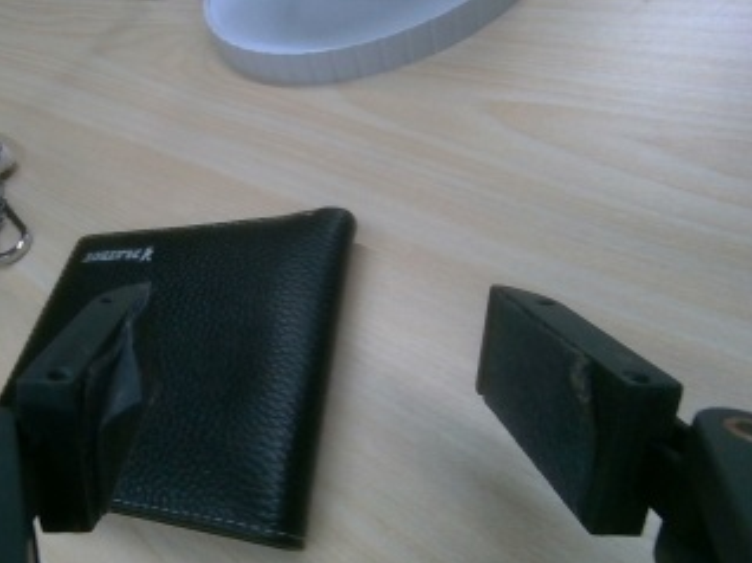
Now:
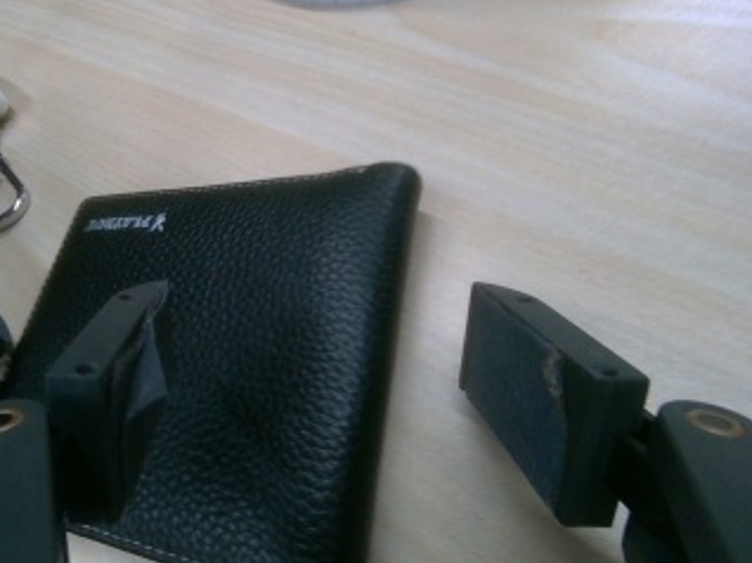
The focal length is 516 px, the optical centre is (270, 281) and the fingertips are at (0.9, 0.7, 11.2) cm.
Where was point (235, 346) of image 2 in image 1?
[208, 346]
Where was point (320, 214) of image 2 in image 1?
[277, 245]
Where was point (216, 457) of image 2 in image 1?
[189, 432]
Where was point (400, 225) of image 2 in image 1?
[338, 254]
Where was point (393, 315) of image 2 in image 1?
[332, 322]
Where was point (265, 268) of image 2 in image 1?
[233, 287]
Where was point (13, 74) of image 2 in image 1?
[17, 134]
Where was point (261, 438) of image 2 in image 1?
[227, 414]
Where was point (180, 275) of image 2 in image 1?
[165, 295]
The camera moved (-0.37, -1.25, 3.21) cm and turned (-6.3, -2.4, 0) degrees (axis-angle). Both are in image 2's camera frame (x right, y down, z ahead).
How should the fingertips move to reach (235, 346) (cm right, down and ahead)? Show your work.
In image 1: (208, 346)
Lens distortion: small
Corrected for the turn = (208, 346) rotated by (6.3, 2.4, 0) degrees = (230, 289)
Disparity in y = 289 - 346 = -57 px
Pixels from centre = 289 - 281 = 8 px
Depth = (focal length * move down - pixels from centre * move ahead) / disparity = (516 * (-1.25) - 8 * 3.21) / (-57) = (-645 - 25.68) / (-57) = -670.68 / (-57) = 11.8 cm
Right of the camera = (x - centre x) * depth / focal length = (235 - 270) * 11.8 / 516 = -0.8 cm
Down from the camera = (y - centre y) * depth / focal length = (346 - 281) * 11.8 / 516 = 1.5 cm
From the fingertips = (right, down, depth) - fingertips = (-0.8, 1.5, 11.8) - (0.9, 0.7, 11.2) = (-1.7, 0.8, 0.6) cm
If I closed now, would that point be between the fingertips? yes
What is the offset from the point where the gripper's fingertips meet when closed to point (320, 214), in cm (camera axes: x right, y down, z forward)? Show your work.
In image 1: (277, 245)
Lens distortion: small
Corrected for the turn = (277, 245) rotated by (6.3, 2.4, 0) degrees = (299, 187)
Disparity in y = 187 - 214 = -27 px
Pixels from centre = 187 - 281 = -94 px
Depth = (focal length * move down - pixels from centre * move ahead) / disparity = (516 * (-1.25) - (-94) * 3.21) / (-27) = (-645 - (-301.74)) / (-27) = -343.26 / (-27) = 12.7 cm
Right of the camera = (x - centre x) * depth / focal length = (320 - 270) * 12.7 / 516 = 1.2 cm
Down from the camera = (y - centre y) * depth / focal length = (214 - 281) * 12.7 / 516 = -1.6 cm
From the fingertips = (right, down, depth) - fingertips = (1.2, -1.6, 12.7) - (0.9, 0.7, 11.2) = (0.3, -2.3, 1.5) cm
If I closed now, would that point be between the fingertips? no
